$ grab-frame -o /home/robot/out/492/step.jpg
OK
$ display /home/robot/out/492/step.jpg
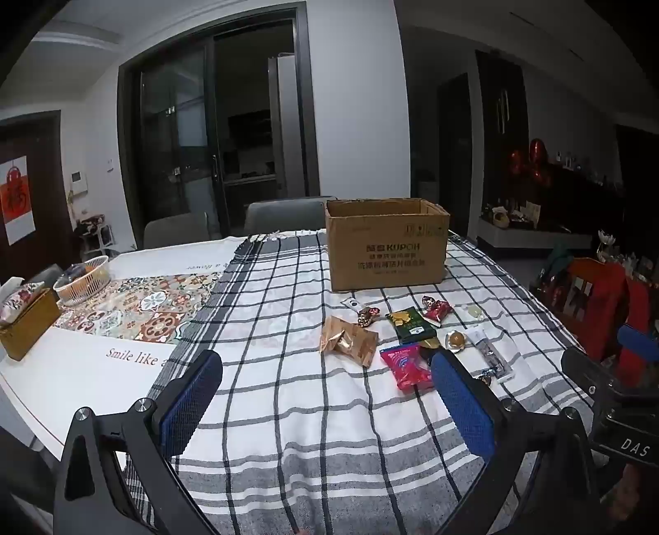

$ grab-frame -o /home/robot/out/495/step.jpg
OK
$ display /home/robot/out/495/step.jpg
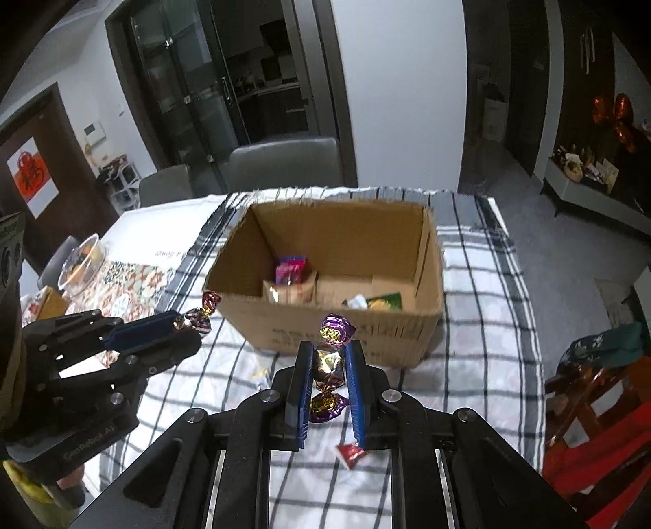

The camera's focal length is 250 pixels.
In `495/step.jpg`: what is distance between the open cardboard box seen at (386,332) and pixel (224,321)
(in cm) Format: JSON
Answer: {"value_cm": 29.1}
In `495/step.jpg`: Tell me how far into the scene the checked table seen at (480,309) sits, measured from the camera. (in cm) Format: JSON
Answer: {"value_cm": 33.4}
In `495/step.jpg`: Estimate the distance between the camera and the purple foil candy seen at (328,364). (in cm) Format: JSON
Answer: {"value_cm": 11.6}
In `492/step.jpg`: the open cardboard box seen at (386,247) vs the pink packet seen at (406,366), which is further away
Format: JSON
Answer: {"value": "open cardboard box"}
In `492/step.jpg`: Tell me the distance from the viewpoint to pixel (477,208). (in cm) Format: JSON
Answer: {"value_cm": 238.2}
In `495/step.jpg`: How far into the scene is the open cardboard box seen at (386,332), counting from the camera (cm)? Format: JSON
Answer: {"value_cm": 21.8}
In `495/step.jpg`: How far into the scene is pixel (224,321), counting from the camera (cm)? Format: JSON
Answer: {"value_cm": 39.6}
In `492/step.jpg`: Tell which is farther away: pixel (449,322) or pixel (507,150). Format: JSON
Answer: {"value": "pixel (507,150)"}
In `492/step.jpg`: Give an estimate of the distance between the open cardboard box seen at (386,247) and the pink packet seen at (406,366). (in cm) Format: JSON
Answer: {"value_cm": 23.9}
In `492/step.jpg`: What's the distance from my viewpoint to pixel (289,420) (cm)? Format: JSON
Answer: {"value_cm": 25.2}
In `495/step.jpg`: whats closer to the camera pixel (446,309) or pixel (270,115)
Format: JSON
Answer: {"value": "pixel (446,309)"}
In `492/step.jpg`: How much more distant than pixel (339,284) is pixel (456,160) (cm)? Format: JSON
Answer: {"value_cm": 219.6}
